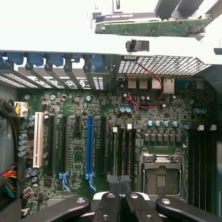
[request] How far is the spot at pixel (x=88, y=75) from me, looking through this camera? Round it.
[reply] Roughly 20cm
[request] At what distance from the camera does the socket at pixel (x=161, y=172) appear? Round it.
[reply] Roughly 29cm
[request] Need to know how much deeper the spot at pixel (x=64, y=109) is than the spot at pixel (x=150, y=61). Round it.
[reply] Roughly 8cm
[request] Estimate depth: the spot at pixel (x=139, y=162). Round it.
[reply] Roughly 29cm
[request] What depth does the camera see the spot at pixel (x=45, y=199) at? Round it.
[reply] Roughly 29cm
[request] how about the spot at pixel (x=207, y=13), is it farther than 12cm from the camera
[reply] Yes
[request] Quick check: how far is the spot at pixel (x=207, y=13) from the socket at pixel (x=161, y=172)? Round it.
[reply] Roughly 24cm
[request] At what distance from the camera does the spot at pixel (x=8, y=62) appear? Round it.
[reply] Roughly 19cm
